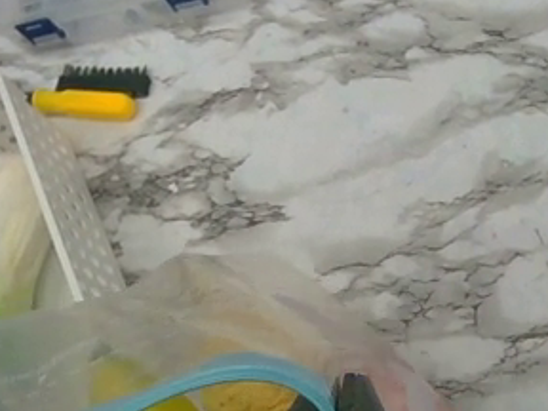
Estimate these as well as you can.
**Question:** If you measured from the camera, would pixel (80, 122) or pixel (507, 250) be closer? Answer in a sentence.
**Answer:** Pixel (507, 250) is closest.

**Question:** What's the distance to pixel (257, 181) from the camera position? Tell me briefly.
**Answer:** Approximately 20.1 inches.

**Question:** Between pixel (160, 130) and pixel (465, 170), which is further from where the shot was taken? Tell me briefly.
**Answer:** Pixel (160, 130), by depth.

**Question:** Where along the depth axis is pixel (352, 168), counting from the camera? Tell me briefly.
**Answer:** Depth: 19.2 inches.

